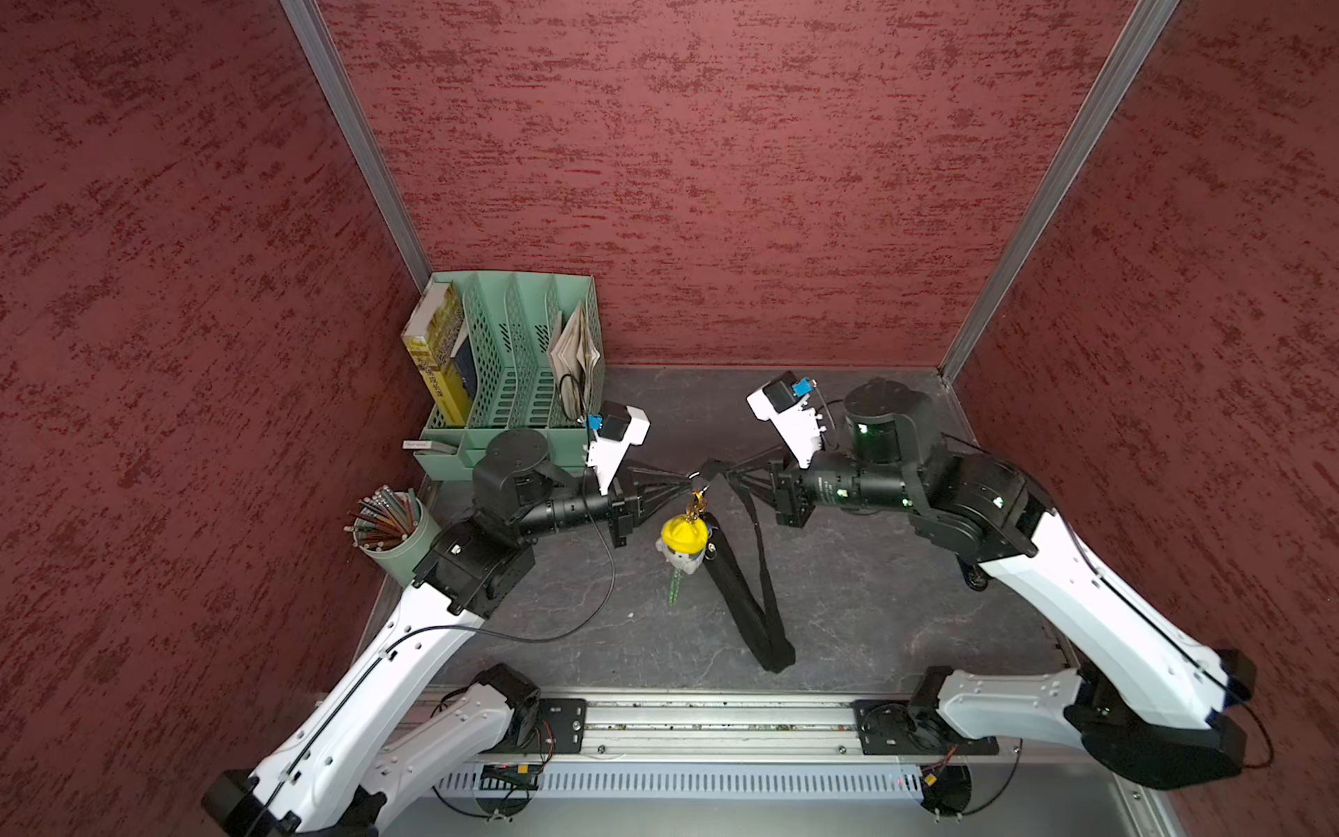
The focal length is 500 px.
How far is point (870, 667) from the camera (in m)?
0.816
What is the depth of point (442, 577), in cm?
46.0
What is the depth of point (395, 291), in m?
0.974
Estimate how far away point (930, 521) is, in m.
0.422
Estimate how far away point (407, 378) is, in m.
1.009
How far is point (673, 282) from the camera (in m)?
1.082
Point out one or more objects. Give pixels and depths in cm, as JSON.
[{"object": "pencils bundle in cup", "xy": [383, 518], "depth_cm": 82.7}, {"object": "white perforated cable tray", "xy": [896, 779], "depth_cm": 72.5}, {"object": "yellow book", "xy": [432, 331], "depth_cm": 93.4}, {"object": "aluminium base rail", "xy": [496, 727], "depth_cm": 61.7}, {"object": "white ruler stick", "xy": [412, 444], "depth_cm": 86.7}, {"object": "papers and brown folder", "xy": [574, 355], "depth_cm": 94.1}]
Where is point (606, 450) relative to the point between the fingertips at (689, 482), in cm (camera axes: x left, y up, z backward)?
8.5, 4.2, 7.2
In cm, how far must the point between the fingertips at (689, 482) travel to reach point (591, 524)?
12.1
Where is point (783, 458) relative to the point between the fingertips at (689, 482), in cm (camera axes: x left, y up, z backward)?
-9.5, 3.4, 7.5
